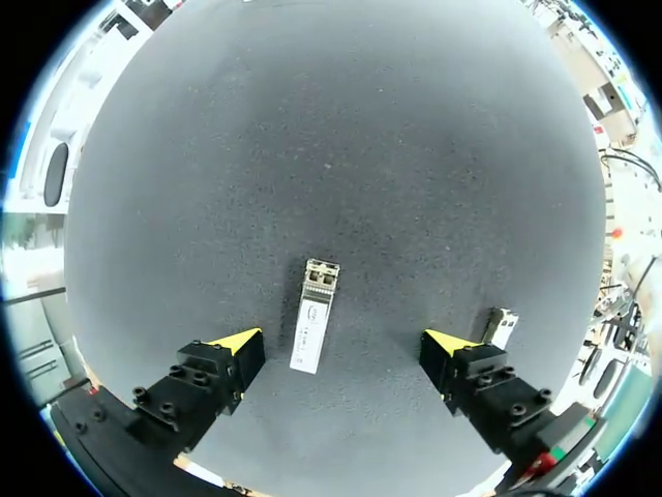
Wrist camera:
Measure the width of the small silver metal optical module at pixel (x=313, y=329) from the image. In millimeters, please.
13 millimeters
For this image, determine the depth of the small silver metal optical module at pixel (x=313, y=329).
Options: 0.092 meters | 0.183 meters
0.092 meters
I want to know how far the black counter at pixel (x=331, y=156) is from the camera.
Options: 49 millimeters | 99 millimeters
99 millimeters
